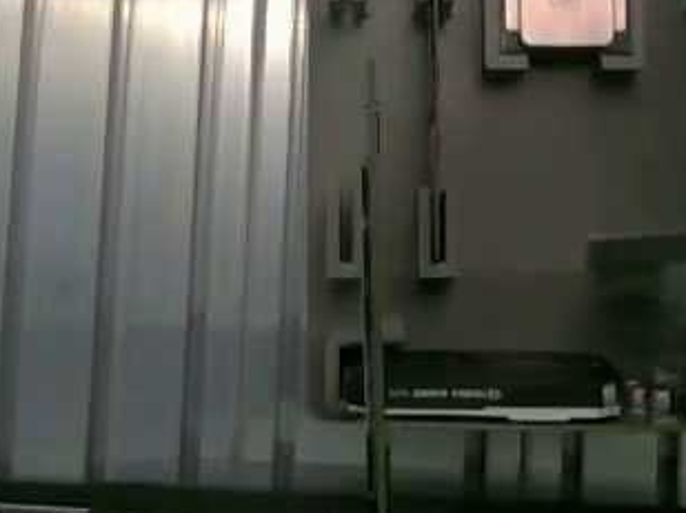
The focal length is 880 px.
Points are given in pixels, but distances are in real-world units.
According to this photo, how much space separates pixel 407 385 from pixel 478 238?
0.300 feet

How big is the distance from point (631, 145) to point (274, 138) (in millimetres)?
150

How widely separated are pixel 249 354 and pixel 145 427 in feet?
0.17

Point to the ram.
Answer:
(378, 365)

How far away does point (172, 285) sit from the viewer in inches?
14.56

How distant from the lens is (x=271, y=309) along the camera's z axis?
37.0 cm

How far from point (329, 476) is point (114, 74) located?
193 millimetres

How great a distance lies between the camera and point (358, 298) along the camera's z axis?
356 mm

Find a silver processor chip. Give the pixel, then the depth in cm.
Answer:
(560,3), 35.0 cm

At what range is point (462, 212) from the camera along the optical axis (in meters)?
0.36

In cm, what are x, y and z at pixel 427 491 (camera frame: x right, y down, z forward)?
(3.5, 9.6, 36.6)

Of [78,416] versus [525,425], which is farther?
[78,416]

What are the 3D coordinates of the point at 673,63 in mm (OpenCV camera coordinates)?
(139, -81, 362)

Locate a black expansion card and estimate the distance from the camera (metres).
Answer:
(498,383), 0.292 metres

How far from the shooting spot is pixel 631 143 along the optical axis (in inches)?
14.24

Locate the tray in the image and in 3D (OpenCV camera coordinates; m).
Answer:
(560, 192), at (0.090, -0.027, 0.362)

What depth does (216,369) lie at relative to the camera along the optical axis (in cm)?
36.9

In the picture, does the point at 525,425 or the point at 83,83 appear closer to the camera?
the point at 525,425

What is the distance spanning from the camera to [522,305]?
360mm

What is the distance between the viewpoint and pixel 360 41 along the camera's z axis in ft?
1.20
